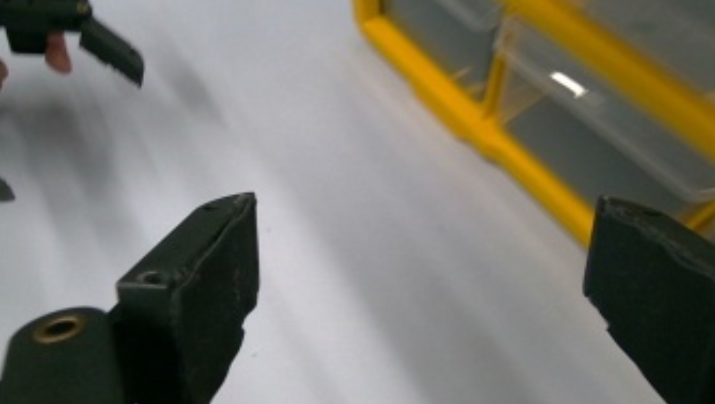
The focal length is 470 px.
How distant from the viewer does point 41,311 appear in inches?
10.81

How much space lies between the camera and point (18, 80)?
37.3 centimetres

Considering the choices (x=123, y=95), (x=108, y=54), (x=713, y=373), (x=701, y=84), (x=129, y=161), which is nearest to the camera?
(x=713, y=373)

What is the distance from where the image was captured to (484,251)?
0.881 feet

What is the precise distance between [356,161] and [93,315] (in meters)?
0.247

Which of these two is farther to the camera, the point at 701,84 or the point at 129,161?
the point at 129,161

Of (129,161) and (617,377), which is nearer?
(617,377)

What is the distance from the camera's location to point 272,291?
26.8 cm

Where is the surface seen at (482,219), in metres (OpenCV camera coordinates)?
(0.076, 0.010, 0.279)

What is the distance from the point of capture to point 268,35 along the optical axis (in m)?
0.375

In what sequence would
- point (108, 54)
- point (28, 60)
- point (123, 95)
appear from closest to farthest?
point (108, 54)
point (123, 95)
point (28, 60)

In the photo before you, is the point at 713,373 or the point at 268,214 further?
the point at 268,214

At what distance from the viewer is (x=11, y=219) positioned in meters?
0.309

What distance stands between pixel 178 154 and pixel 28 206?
3.94 inches

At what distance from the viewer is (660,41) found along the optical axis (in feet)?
0.533

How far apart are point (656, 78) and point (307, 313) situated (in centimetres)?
19.9

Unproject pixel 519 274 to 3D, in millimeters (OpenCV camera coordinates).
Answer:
(91, 41, 260)

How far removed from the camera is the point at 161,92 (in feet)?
1.160

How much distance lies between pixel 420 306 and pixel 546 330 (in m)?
0.067

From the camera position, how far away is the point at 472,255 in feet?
0.881

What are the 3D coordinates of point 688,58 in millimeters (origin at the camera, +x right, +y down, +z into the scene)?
(116, -50, 156)

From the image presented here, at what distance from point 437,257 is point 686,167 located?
133 mm

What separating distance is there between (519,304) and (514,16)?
14.9cm
